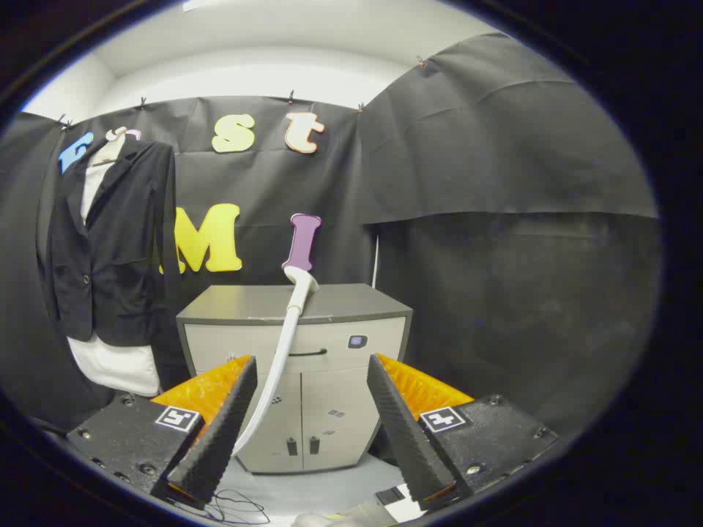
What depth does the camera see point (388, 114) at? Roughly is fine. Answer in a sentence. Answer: The camera is 76 centimeters from point (388, 114).
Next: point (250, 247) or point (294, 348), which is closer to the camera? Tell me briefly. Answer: Point (294, 348), I think.
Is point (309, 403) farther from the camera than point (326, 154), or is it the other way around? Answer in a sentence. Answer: The farther one is point (326, 154).
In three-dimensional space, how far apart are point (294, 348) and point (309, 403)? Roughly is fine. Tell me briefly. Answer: Roughly 21 centimeters.
